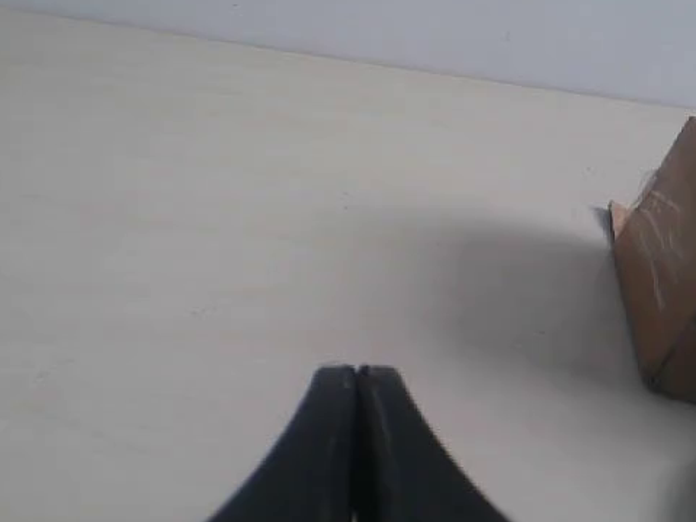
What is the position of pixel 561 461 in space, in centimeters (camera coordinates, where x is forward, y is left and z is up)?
(34.0, -10.0, -9.3)

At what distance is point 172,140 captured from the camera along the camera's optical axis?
506mm

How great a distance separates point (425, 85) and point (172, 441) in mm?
439

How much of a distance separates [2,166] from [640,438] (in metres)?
0.398

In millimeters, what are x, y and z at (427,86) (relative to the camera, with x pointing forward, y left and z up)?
(650, -73, 160)

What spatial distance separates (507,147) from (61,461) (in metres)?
0.412

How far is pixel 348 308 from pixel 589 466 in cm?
14.4

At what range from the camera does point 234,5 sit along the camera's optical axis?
0.645m

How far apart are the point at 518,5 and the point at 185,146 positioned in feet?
1.129

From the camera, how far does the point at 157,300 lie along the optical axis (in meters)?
0.379

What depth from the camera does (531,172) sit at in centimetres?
55.6

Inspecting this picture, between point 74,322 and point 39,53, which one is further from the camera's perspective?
point 39,53

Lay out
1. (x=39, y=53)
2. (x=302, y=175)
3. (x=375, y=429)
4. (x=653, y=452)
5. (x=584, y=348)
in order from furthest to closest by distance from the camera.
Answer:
(x=39, y=53)
(x=302, y=175)
(x=584, y=348)
(x=653, y=452)
(x=375, y=429)

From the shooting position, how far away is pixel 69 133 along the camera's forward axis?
0.491m

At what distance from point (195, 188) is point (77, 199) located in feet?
0.233

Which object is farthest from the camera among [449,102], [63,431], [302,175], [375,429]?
[449,102]

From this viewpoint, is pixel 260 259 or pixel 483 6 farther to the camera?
pixel 483 6

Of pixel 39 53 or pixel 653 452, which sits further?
pixel 39 53

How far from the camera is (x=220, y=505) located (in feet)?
0.970

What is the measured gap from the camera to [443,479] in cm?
8.3

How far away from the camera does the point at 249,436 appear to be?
32.3 cm

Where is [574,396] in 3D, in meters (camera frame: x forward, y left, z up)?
(0.375, -0.118, -0.070)

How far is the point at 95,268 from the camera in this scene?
39.1 cm
